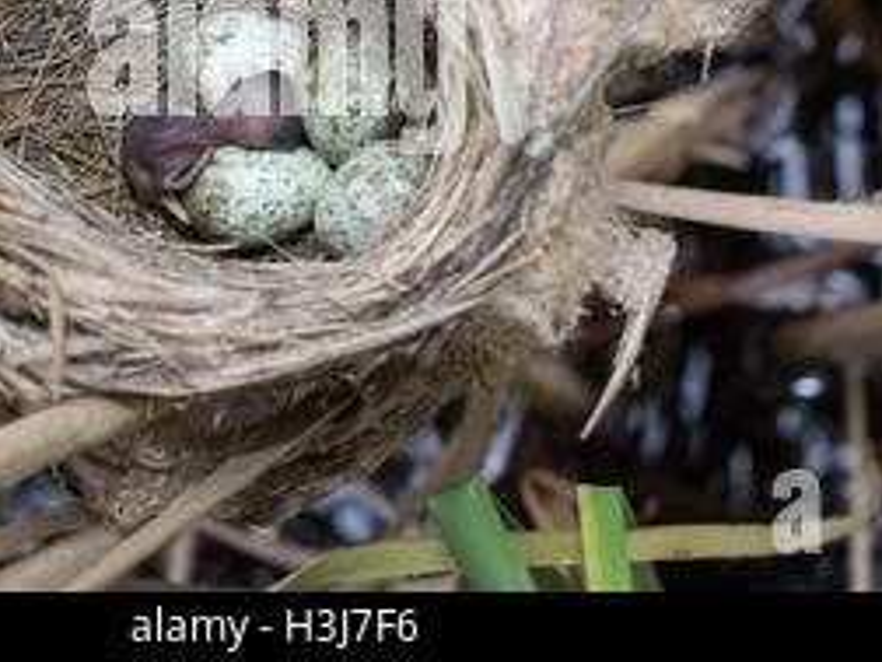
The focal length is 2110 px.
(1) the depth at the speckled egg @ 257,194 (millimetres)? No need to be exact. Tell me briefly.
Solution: It's about 309 millimeters away.
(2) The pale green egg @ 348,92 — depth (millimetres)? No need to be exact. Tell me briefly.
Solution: Estimated at 313 millimeters.
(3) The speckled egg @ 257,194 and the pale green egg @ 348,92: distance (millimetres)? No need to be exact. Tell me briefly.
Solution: 20 millimeters
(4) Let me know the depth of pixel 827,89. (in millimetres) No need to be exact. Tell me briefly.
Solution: It's about 356 millimeters away.
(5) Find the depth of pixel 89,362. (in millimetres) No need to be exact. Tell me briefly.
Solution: It's roughly 249 millimeters from the lens.
